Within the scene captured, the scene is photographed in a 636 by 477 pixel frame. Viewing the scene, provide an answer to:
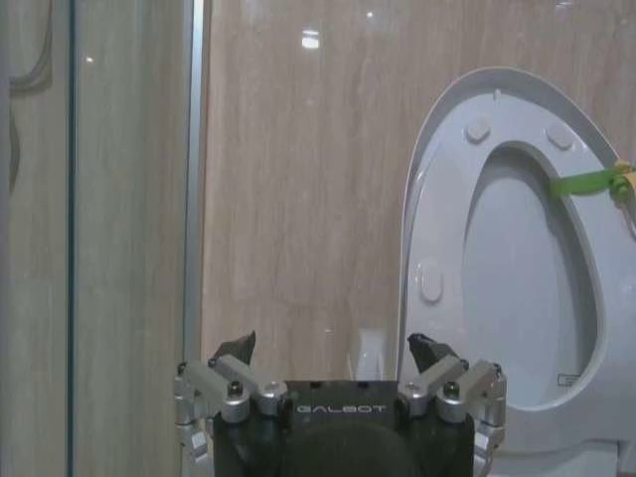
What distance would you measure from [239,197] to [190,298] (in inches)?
7.90

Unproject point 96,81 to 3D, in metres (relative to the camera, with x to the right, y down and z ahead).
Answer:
(-0.496, -0.267, 0.712)

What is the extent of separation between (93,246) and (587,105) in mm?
1158

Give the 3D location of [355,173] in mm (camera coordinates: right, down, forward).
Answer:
(79, -120, 747)

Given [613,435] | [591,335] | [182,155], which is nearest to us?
[613,435]

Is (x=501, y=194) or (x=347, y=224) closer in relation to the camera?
(x=501, y=194)

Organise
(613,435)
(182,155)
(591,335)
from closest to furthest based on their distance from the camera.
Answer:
(613,435) < (591,335) < (182,155)

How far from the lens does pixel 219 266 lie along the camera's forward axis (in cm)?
73.0

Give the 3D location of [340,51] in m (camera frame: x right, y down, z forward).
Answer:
(0.044, -0.329, 0.737)

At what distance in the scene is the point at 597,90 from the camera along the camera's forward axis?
0.756m

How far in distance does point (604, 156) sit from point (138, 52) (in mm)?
894

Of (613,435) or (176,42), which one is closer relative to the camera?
(613,435)

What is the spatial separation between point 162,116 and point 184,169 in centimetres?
10.7

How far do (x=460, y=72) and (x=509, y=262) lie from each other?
15.76 inches

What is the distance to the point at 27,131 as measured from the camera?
2.302 feet

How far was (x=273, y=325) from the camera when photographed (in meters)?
0.736

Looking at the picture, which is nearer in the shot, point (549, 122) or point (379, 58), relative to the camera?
point (549, 122)

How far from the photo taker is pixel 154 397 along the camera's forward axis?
2.277 feet

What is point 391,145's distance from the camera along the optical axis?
0.749 meters

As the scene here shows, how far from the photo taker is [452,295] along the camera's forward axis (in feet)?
1.435

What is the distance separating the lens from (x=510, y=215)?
518mm

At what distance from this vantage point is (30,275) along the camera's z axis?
2.330 feet

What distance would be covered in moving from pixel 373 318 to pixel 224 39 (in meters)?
0.587
